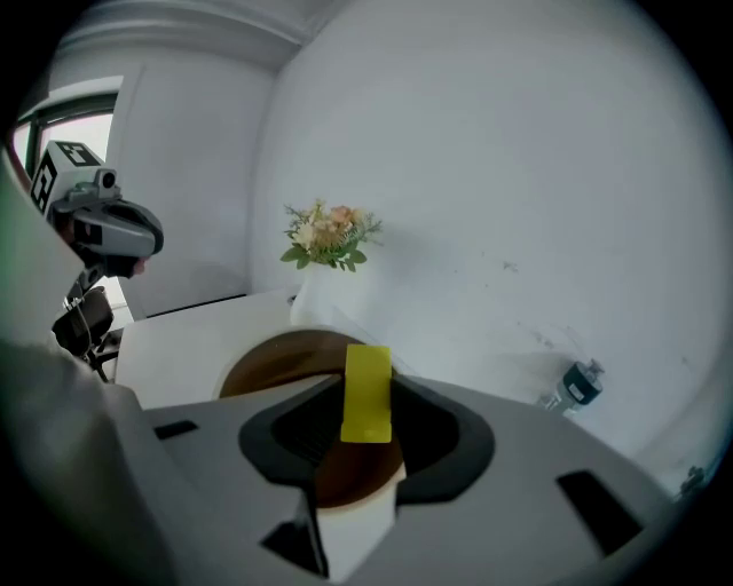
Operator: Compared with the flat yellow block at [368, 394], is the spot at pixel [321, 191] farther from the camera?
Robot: yep
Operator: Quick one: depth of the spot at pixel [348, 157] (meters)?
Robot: 0.408 m or so.
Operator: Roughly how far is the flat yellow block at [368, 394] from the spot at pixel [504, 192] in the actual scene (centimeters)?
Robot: My estimate is 34.1 cm.
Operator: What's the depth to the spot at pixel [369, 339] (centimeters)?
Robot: I'd say 47.0 cm.
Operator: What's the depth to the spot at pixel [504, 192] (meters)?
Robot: Close to 0.217 m.
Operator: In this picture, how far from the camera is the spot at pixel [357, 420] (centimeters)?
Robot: About 10.1 cm.
